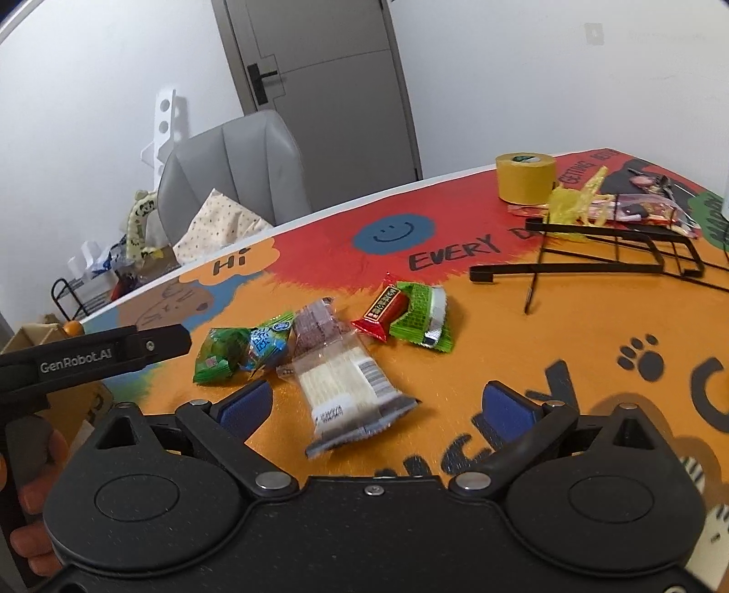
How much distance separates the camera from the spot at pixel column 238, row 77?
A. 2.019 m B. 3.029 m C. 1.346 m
C
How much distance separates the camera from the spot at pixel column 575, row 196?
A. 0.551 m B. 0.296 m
B
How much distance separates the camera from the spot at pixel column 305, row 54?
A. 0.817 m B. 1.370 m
B
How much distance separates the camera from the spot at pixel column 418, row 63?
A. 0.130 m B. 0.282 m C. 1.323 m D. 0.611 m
C
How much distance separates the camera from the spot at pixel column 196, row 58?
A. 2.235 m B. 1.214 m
B
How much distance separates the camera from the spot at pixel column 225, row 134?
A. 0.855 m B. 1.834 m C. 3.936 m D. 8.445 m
A
